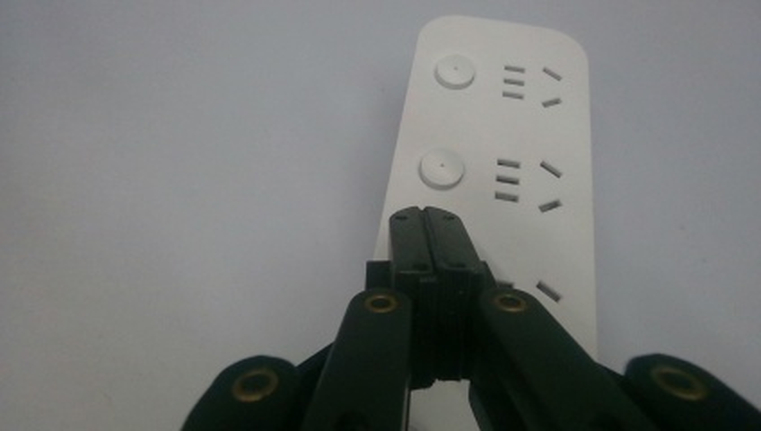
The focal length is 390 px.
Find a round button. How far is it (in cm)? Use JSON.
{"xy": [454, 69], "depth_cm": 14.6}
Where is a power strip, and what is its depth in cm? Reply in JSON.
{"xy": [492, 157], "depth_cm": 13.3}
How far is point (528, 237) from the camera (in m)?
0.121
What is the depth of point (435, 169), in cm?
12.9
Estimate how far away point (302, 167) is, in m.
0.166
